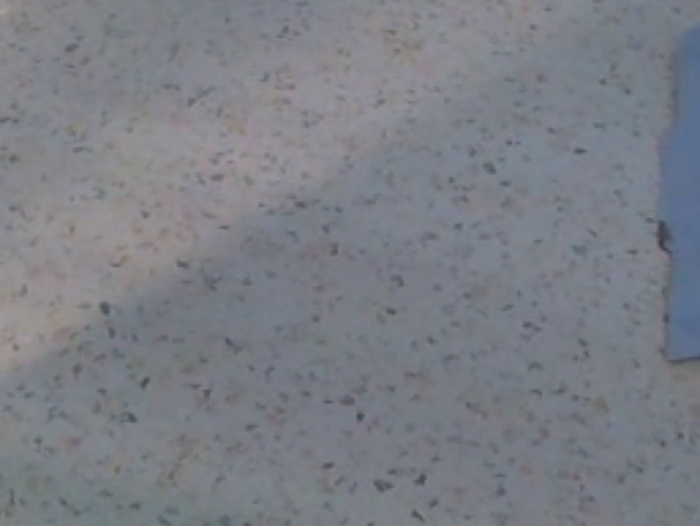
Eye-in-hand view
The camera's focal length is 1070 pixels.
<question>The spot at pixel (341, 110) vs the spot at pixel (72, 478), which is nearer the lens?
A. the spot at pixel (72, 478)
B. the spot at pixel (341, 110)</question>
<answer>A. the spot at pixel (72, 478)</answer>
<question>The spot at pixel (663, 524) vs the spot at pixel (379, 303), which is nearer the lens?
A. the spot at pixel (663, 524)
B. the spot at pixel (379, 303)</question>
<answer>A. the spot at pixel (663, 524)</answer>
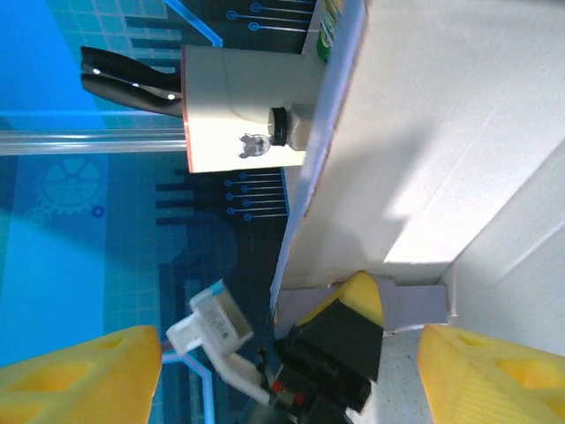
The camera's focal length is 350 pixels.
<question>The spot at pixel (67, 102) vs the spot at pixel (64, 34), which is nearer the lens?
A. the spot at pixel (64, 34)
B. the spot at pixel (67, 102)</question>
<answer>A. the spot at pixel (64, 34)</answer>
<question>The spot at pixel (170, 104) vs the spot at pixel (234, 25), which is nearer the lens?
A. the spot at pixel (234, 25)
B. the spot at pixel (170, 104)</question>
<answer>B. the spot at pixel (170, 104)</answer>
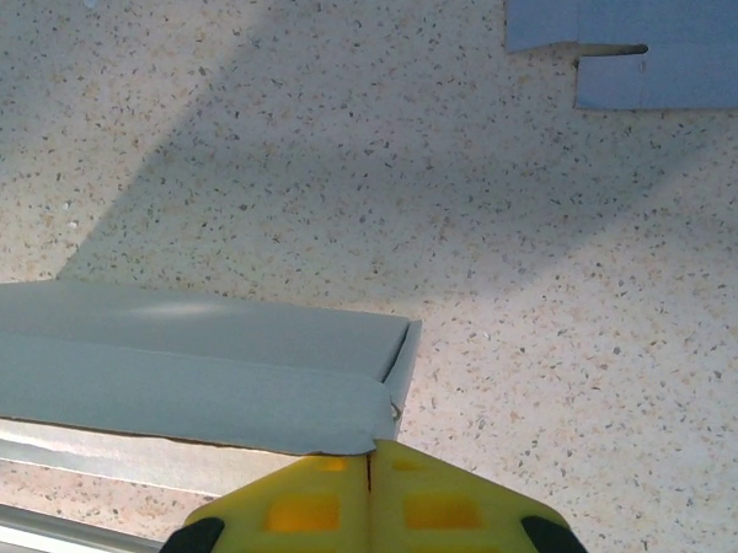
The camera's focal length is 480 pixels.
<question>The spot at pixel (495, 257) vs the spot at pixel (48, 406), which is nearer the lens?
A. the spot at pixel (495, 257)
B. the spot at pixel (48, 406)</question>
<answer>B. the spot at pixel (48, 406)</answer>
